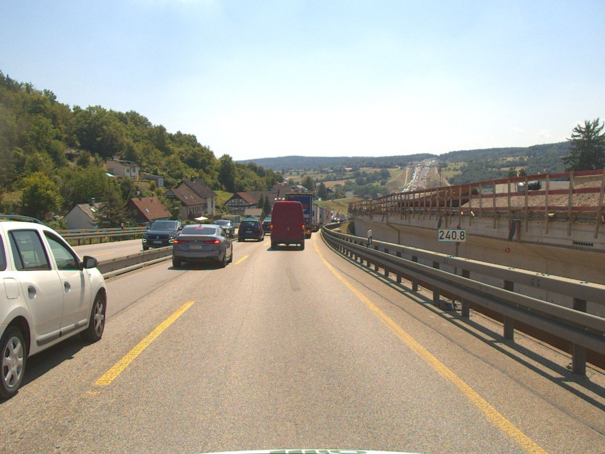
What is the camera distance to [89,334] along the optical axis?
7.44 metres

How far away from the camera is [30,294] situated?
560 cm

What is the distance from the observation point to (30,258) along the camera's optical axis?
5.82 m

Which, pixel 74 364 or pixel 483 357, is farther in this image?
pixel 483 357

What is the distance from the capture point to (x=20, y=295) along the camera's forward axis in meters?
5.38

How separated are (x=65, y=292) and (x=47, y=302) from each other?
0.50m

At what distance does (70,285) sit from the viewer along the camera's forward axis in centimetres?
669

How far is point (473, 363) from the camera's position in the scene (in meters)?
6.89

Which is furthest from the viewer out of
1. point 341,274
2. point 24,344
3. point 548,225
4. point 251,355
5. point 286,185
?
point 286,185

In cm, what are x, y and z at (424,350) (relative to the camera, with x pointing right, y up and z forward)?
(150, -145, 759)

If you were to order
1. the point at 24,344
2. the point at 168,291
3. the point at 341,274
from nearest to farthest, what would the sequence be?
the point at 24,344
the point at 168,291
the point at 341,274

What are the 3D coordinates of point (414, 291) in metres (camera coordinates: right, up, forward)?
(2.59, -1.42, 14.24)

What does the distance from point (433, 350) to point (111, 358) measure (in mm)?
3838

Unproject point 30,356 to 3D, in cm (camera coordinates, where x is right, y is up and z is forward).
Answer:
(-257, -117, 571)

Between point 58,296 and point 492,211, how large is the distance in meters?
22.9

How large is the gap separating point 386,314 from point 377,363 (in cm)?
364

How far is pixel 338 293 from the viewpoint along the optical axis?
13.4 meters

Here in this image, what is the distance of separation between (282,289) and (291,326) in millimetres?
5013

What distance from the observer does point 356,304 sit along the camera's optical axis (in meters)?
11.9

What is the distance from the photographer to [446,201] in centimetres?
3362

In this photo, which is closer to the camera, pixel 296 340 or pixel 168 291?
pixel 296 340

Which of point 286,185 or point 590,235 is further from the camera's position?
point 286,185

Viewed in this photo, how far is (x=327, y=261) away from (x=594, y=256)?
9.60 m
